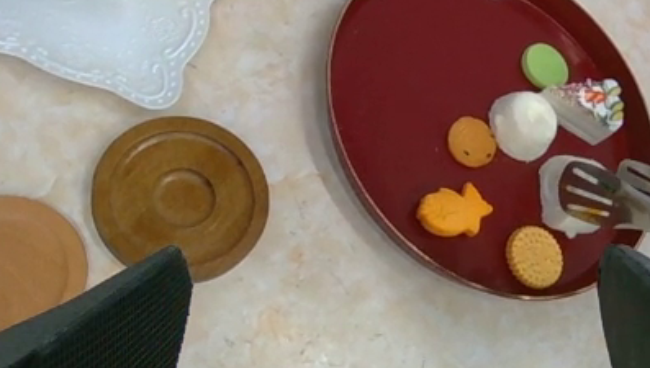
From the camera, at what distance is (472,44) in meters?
0.590

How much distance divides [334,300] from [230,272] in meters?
0.072

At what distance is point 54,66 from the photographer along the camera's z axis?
1.492 ft

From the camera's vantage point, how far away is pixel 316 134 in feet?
1.696

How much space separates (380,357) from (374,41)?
243 millimetres

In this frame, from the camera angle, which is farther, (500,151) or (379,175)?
(500,151)

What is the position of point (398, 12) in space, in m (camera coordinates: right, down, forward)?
(0.061, -0.141, 0.577)

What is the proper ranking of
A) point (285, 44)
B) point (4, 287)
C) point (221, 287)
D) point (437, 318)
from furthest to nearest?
point (285, 44)
point (437, 318)
point (221, 287)
point (4, 287)

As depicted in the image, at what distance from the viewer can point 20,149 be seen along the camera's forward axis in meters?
0.446

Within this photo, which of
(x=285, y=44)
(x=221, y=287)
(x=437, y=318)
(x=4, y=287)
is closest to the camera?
(x=4, y=287)

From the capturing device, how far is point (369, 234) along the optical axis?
503 millimetres

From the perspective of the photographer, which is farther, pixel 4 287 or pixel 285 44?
pixel 285 44

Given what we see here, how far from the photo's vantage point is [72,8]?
0.482 metres

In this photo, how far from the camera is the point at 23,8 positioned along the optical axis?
0.470m

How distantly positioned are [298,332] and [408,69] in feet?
0.743

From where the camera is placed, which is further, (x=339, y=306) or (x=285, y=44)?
(x=285, y=44)

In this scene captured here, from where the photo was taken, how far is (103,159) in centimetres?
44.9

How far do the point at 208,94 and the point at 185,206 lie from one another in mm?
87

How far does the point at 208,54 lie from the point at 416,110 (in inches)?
6.37

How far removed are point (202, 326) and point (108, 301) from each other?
341mm

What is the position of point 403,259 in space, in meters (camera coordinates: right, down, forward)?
(0.057, 0.054, 0.505)

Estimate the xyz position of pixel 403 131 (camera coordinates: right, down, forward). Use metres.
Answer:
(0.061, -0.040, 0.537)

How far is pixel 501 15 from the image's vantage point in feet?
2.017
